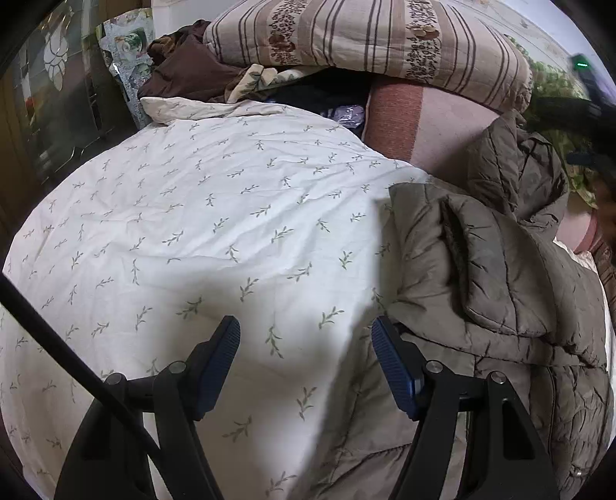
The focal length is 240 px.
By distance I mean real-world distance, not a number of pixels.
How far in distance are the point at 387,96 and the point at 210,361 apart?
0.535 metres

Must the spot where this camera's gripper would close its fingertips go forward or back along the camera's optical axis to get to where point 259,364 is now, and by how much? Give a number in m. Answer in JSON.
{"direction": "forward", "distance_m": 0.033}

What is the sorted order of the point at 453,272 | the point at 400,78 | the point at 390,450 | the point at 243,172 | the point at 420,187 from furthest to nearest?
the point at 400,78 > the point at 243,172 > the point at 420,187 > the point at 453,272 > the point at 390,450

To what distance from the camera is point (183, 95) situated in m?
0.394

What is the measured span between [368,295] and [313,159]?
0.246 m

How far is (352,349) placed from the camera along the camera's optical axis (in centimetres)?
18.3

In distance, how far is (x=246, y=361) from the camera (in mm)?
164

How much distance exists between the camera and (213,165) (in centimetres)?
33.3

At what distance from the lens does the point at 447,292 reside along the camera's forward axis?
6.41 inches

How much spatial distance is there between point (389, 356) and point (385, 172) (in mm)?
355

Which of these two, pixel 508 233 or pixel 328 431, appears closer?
pixel 328 431

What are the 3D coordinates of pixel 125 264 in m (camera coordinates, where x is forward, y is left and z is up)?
(0.202, 0.194, -0.007)

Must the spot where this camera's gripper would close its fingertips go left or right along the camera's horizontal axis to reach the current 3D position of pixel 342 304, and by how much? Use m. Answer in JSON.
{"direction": "right", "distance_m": 0.033}

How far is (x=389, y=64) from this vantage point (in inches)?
12.97

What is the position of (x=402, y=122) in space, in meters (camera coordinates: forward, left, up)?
(0.394, -0.195, 0.273)

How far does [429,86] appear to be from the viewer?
35.1 centimetres

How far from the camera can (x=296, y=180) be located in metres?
0.318

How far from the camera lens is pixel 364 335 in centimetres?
18.6

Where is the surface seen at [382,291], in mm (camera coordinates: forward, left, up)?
(225, -76, -34)

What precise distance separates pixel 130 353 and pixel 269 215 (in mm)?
206

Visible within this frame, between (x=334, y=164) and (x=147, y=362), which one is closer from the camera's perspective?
(x=147, y=362)

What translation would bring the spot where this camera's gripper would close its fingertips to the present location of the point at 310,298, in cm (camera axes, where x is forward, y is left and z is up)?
(7.6, -0.4, -0.1)

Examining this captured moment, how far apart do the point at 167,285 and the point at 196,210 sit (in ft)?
0.368

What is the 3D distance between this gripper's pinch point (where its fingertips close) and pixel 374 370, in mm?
65

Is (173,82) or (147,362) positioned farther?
(173,82)

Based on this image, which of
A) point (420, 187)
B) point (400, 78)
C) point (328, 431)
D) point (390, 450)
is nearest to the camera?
point (390, 450)

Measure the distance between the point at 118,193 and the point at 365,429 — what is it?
16.81 inches
